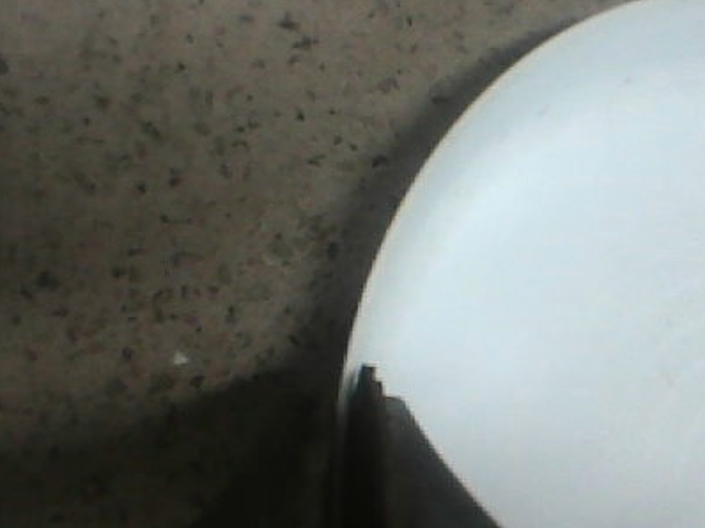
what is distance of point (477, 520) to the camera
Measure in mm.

89 millimeters

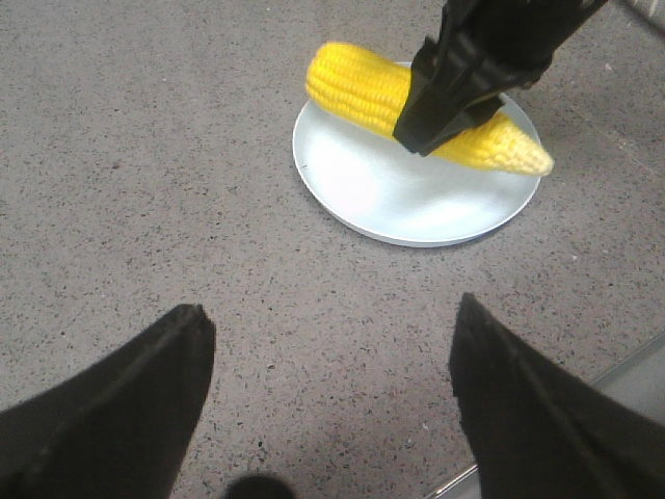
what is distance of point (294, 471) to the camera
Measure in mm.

264 millimeters

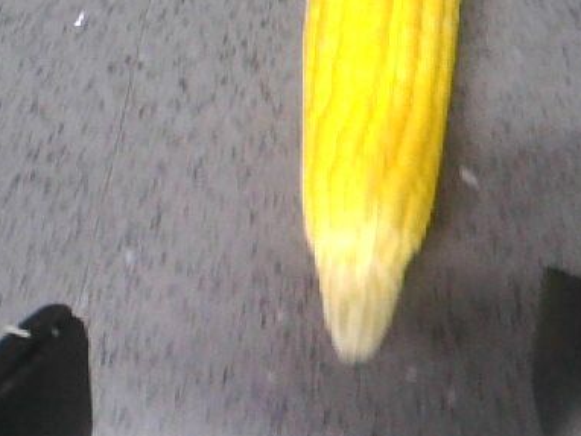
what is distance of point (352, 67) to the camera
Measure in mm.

220 millimeters

